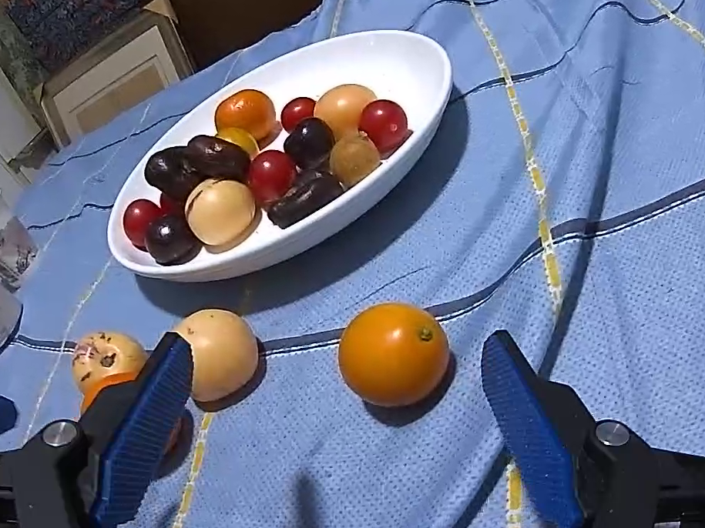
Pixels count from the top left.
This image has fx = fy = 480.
the small orange located at <394, 353> depth - 14 cm.
the small orange located at <394, 353> width - 4 cm.
